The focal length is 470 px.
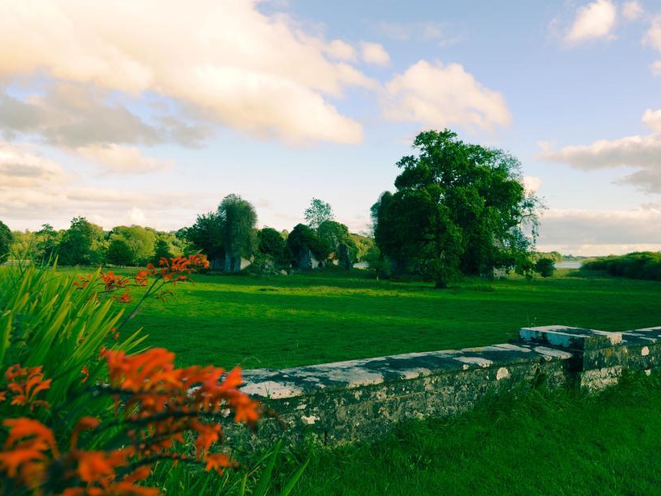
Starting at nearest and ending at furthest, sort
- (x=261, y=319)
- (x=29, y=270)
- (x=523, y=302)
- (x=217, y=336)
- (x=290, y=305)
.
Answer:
(x=29, y=270) → (x=217, y=336) → (x=261, y=319) → (x=290, y=305) → (x=523, y=302)

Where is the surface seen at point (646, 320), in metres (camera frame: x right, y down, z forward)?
(11.08, 2.52, 16.87)

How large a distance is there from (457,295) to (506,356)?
22.3 meters

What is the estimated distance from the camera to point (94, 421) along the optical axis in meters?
1.04

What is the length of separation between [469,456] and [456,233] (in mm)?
25556

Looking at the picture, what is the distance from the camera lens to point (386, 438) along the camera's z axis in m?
4.13

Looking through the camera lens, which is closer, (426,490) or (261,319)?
(426,490)

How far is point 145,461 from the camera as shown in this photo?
116 centimetres

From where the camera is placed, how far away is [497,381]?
511cm

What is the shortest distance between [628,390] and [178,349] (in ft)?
26.3

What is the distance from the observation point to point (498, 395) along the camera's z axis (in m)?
5.07

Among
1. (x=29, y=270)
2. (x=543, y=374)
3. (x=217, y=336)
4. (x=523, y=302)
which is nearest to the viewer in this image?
(x=29, y=270)

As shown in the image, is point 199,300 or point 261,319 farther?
point 199,300

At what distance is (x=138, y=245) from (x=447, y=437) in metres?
81.2

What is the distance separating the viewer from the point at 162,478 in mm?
2719

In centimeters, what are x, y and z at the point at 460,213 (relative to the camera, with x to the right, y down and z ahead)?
(842, -222, 3052)

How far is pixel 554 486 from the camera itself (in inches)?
152

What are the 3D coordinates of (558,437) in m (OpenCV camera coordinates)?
(2.21, 1.85, 4.67)

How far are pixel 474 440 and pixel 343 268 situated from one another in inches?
2294

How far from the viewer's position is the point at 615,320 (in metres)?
16.7

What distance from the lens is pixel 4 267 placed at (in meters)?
3.54

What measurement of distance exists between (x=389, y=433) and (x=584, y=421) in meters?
2.36

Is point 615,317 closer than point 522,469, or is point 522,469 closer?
point 522,469
